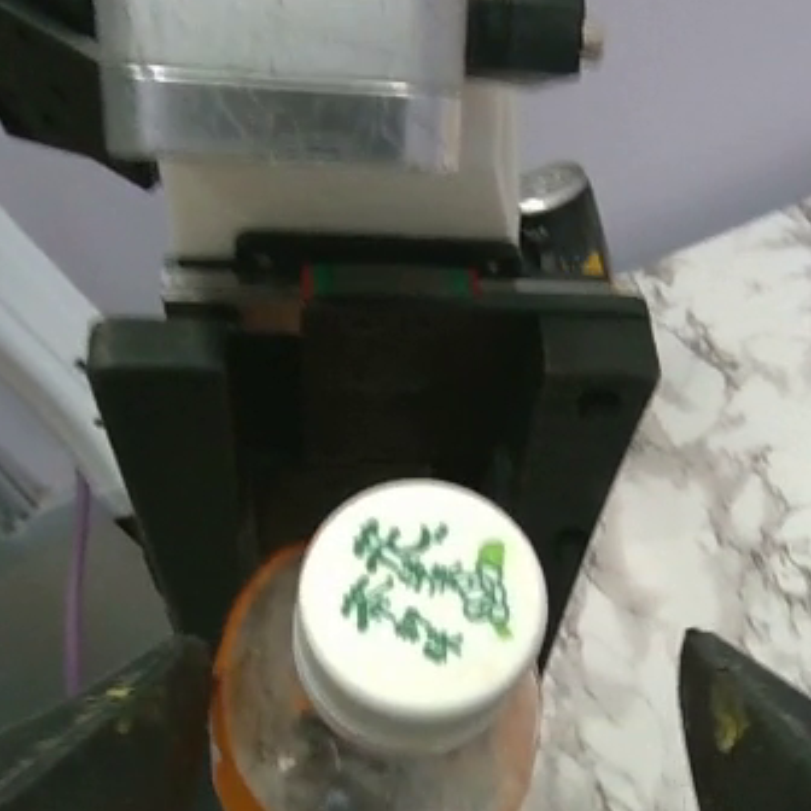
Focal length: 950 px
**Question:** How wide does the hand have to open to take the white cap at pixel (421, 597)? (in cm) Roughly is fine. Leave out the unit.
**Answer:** 3

